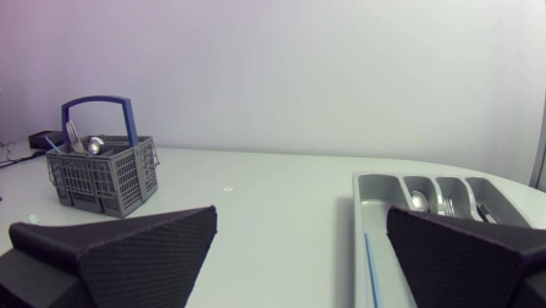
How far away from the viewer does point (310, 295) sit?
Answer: 0.292 m
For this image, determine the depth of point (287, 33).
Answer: 0.726 m
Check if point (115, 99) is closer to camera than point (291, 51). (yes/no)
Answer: yes
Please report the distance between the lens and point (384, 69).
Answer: 0.697 m
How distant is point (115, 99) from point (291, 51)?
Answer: 0.485 m
